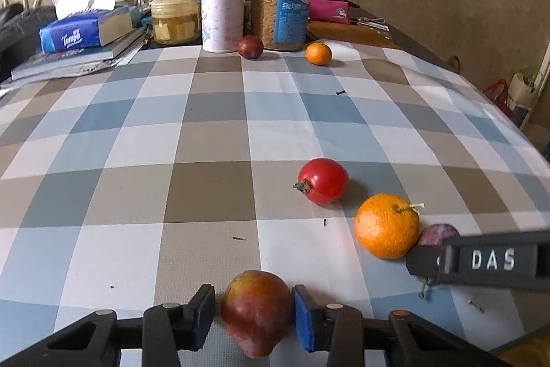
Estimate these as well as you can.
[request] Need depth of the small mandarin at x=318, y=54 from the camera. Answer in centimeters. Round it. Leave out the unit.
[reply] 38
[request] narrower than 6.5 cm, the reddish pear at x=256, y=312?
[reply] yep
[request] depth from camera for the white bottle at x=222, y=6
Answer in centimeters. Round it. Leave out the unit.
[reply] 36
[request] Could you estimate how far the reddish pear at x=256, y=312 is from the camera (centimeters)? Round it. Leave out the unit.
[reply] 13
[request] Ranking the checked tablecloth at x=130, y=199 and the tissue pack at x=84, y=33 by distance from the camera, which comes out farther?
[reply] tissue pack
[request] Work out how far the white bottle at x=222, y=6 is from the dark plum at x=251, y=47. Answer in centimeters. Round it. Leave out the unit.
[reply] 8
